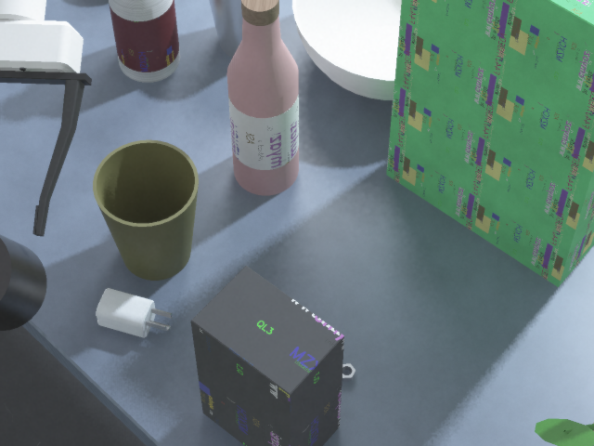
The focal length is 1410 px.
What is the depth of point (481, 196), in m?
1.210
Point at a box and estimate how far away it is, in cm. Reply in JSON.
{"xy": [267, 365], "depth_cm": 101.1}
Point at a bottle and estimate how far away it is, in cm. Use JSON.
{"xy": [264, 103], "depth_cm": 116.8}
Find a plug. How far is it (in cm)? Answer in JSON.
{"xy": [129, 313], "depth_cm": 118.1}
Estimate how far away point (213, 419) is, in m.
1.153
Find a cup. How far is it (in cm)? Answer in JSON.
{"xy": [148, 197], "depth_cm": 123.4}
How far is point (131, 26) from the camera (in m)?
1.287
